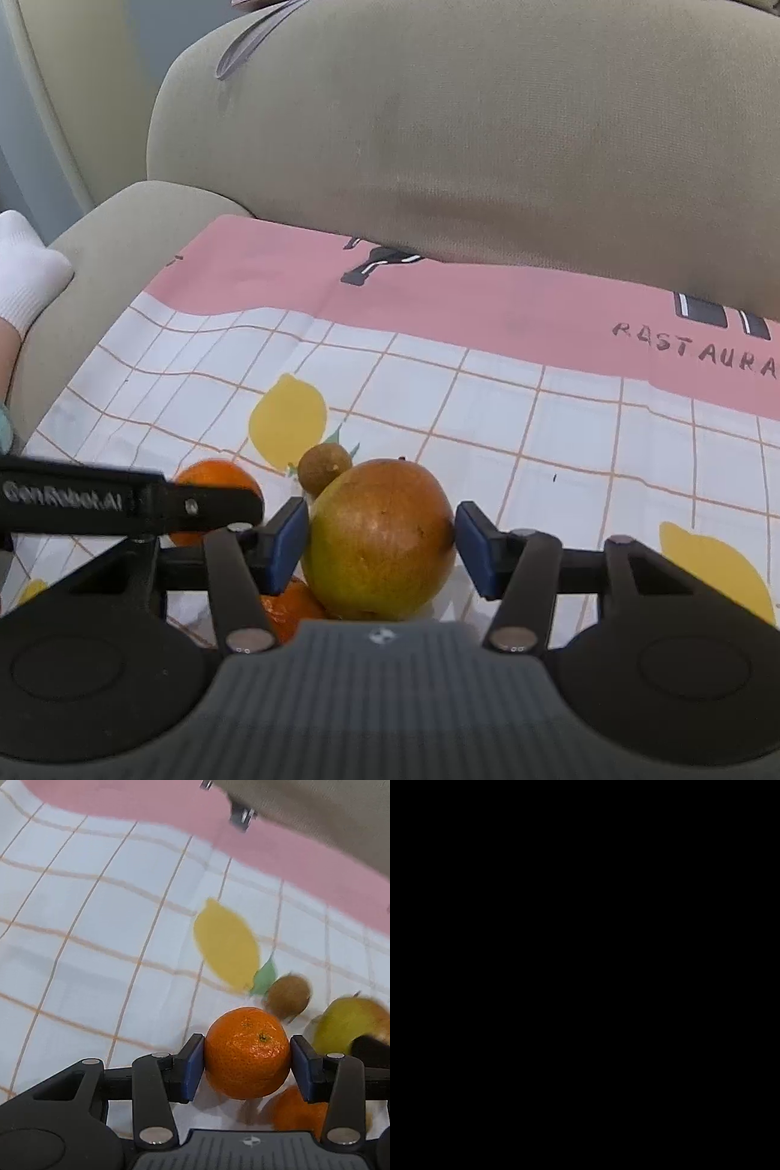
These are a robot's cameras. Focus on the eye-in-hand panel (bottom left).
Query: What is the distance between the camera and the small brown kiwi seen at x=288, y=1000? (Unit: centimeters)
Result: 18.8 cm
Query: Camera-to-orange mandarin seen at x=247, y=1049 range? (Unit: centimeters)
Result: 12.7 cm
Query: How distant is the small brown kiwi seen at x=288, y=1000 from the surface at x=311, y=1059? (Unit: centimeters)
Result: 8.2 cm
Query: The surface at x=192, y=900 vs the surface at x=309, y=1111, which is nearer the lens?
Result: The surface at x=309, y=1111
